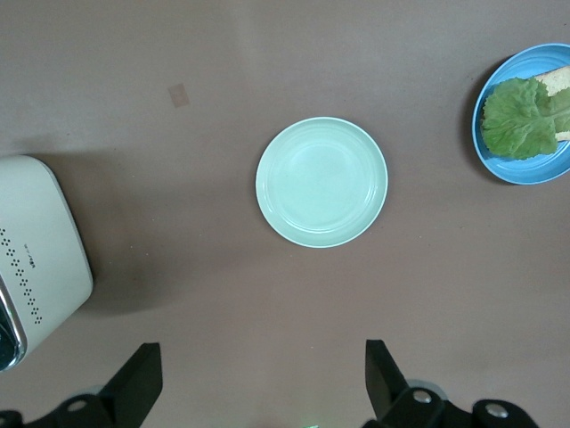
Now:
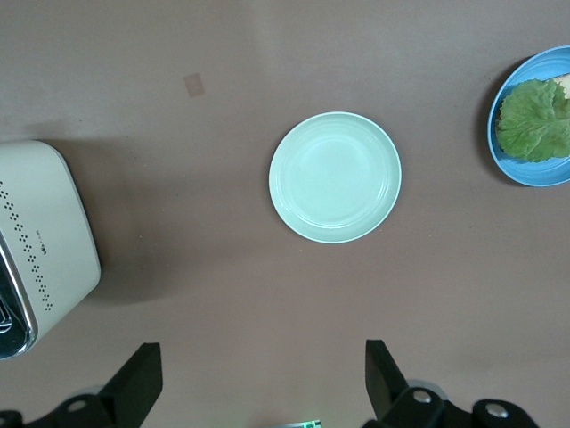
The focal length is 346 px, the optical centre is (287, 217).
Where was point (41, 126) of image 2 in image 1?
[29, 141]
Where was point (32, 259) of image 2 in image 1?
[20, 272]
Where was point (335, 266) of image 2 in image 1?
[326, 270]
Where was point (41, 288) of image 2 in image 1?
[30, 301]
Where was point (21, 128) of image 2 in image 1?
[10, 144]
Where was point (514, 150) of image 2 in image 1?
[499, 149]
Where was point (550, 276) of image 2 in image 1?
[544, 274]
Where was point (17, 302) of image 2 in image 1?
[5, 316]
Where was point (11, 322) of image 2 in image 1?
[0, 335]
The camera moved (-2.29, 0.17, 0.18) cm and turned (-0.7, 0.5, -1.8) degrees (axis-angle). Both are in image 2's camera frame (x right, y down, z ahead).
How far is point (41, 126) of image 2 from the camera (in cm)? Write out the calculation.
In image 1: (29, 141)
Lens distortion: small
Corrected for the turn = (29, 141) rotated by (0.7, -0.5, 1.8) degrees = (26, 128)
Shift in x = 26 − 41 = -15 px
Pixels from centre = 26 − 287 = -261 px
Depth = (focal length × move right − pixels from centre × move ahead) / shift = (346 × (-2.29) − (-261) × 0.18) / (-15) = (-792.34 − (-46.98)) / (-15) = -745.36 / (-15) = 49.7 cm
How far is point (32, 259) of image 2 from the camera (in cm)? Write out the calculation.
In image 1: (20, 272)
Lens distortion: small
Corrected for the turn = (20, 272) rotated by (0.7, -0.5, 1.8) degrees = (14, 260)
Shift in x = 14 − 32 = -18 px
Pixels from centre = 14 − 287 = -273 px
Depth = (focal length × move right − pixels from centre × move ahead) / shift = (346 × (-2.29) − (-273) × 0.18) / (-18) = (-792.34 − (-49.14)) / (-18) = -743.2 / (-18) = 41.3 cm
